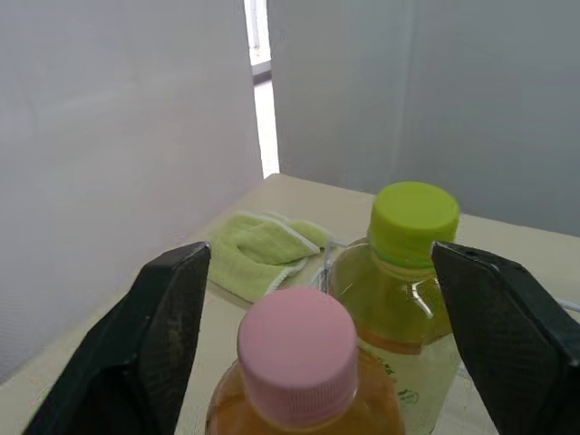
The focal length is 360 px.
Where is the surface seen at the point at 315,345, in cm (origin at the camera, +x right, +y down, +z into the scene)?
(0.6, 3.0, 8.2)

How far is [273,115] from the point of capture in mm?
920

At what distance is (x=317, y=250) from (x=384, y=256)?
1.219 feet

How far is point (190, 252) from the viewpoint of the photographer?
88 millimetres

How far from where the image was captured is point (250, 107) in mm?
821

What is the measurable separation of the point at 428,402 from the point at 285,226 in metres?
0.34

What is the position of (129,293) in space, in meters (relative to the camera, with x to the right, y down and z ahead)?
(-0.032, 0.015, 0.070)

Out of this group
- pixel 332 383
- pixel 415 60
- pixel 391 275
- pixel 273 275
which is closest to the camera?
pixel 332 383

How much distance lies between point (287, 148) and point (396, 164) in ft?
0.90

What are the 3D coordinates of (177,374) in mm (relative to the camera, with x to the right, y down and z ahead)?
(-24, 33, 74)

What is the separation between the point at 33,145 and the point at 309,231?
40.5 centimetres

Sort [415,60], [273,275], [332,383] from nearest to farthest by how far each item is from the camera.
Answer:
[332,383] < [273,275] < [415,60]

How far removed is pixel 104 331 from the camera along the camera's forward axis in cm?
6.2

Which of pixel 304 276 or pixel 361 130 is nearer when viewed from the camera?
pixel 304 276

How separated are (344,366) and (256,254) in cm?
41.7

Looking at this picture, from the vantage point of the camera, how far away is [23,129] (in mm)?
475

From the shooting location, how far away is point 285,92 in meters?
0.84

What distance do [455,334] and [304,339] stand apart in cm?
3.9

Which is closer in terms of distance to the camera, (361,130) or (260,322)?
(260,322)

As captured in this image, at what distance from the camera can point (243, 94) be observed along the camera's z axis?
2.610 ft

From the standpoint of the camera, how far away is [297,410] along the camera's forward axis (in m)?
0.08

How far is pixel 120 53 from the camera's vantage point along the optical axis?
0.55 metres

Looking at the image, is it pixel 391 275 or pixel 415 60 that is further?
pixel 415 60
